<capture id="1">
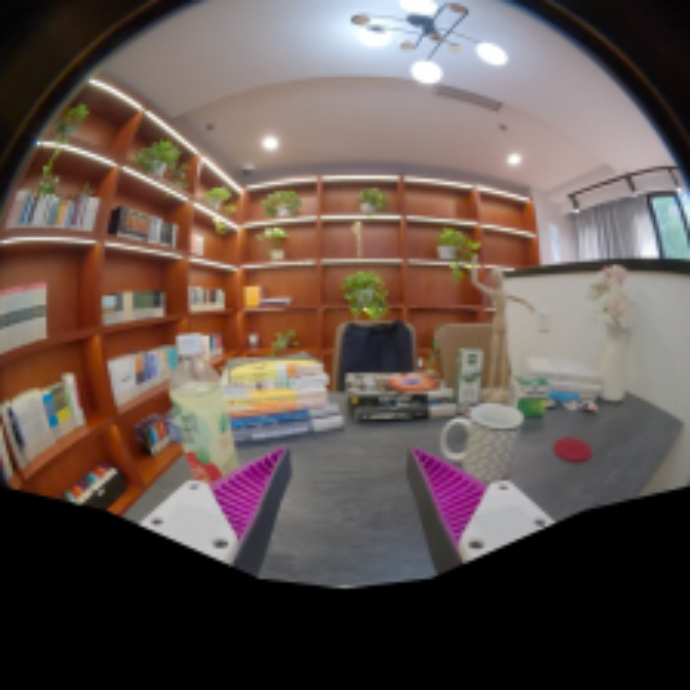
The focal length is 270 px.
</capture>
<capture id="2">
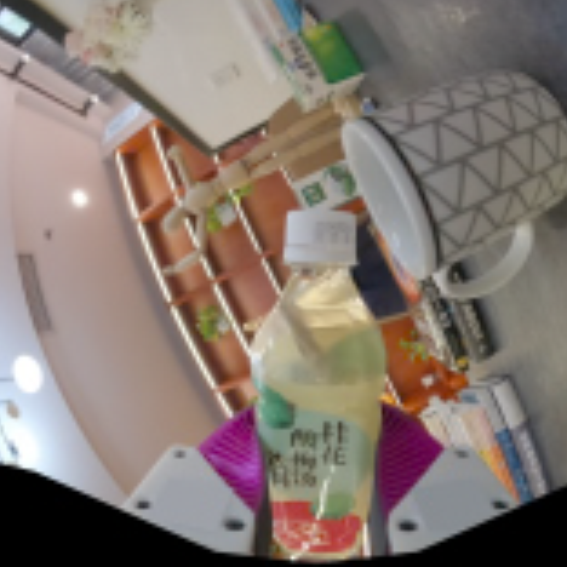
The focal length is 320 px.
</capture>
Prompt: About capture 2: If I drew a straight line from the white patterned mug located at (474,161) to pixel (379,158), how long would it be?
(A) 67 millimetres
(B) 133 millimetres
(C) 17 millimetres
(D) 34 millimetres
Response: D

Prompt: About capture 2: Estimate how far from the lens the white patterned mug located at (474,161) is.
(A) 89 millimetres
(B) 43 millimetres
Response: A

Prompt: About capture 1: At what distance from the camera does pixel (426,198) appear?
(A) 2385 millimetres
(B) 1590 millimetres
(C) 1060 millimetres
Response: A

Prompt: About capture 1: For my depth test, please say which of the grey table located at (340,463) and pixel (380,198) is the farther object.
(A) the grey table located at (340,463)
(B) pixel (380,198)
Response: B

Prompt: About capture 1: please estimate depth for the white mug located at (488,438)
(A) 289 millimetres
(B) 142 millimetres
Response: A

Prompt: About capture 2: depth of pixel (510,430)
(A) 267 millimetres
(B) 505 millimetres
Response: A

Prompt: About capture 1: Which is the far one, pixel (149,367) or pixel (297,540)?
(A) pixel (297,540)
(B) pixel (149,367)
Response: B

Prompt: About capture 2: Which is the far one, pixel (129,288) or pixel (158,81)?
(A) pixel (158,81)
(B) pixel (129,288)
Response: B

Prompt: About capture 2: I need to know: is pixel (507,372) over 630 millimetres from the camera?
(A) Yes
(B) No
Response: B

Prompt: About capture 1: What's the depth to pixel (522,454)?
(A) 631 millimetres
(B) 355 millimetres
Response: B

